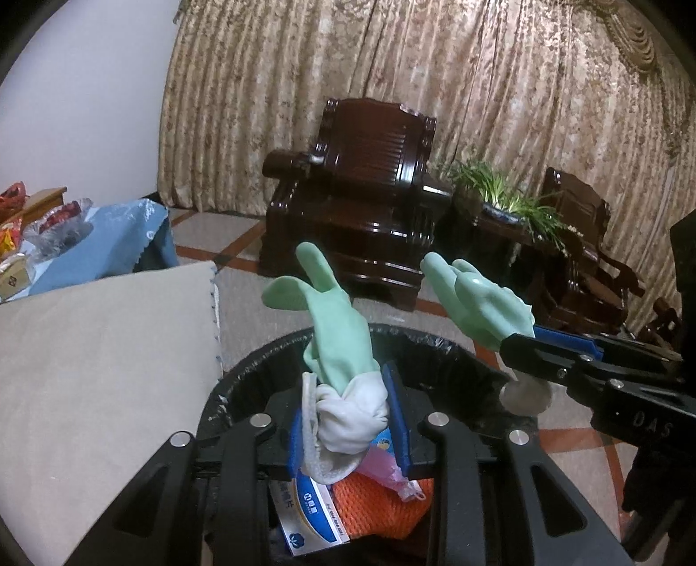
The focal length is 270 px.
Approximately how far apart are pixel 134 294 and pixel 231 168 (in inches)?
73.04

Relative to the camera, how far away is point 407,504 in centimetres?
23.2

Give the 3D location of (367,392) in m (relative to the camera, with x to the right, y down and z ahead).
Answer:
(0.007, 0.040, 0.094)

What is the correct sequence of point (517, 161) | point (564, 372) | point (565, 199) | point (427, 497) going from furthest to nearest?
point (517, 161) > point (565, 199) > point (427, 497) > point (564, 372)

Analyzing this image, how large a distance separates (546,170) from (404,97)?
1103 millimetres

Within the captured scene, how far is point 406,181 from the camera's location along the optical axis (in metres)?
1.53

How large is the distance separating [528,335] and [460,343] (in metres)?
1.11

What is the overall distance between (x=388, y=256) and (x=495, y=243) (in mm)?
666

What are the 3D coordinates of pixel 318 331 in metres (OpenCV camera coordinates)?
(-0.012, 0.020, 0.111)

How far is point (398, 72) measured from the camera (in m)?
1.35

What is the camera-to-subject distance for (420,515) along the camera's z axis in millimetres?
219

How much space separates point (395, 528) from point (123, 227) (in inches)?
35.42

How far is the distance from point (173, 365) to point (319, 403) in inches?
10.89

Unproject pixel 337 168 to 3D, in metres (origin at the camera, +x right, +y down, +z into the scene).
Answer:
(-0.062, -0.704, 1.562)

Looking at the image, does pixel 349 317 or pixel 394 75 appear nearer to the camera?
pixel 349 317

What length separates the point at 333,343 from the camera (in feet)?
0.35

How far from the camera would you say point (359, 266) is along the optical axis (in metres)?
1.21

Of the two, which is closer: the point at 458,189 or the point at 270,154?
the point at 270,154

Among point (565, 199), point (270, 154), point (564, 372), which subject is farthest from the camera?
point (565, 199)

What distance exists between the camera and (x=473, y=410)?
28.5 cm

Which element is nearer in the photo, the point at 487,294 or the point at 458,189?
the point at 487,294

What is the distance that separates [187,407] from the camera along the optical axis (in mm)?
230

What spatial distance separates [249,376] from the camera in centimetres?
25.5
